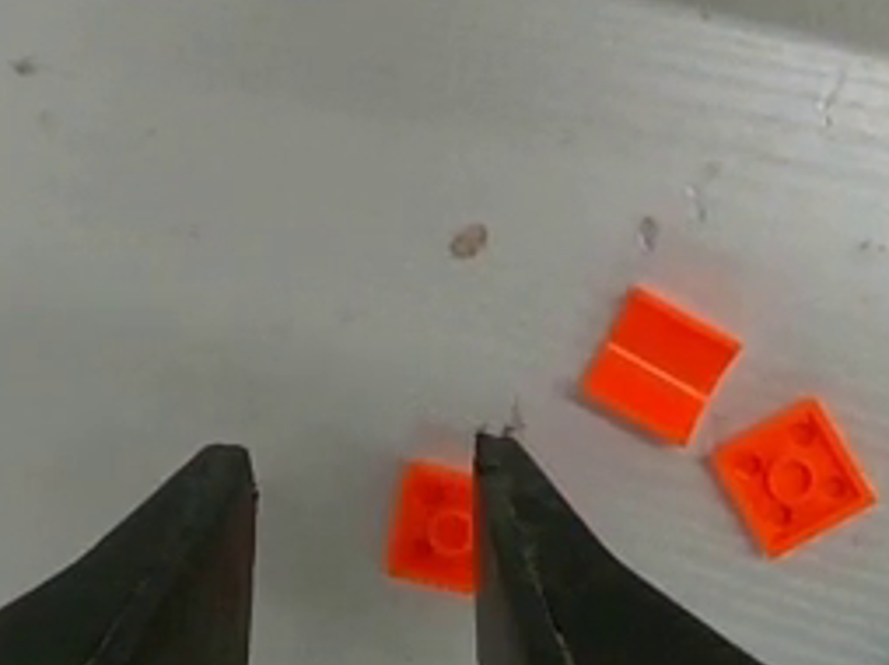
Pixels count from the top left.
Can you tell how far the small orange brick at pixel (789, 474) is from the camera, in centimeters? about 18.4cm
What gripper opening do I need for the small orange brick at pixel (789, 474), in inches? about 0.6in
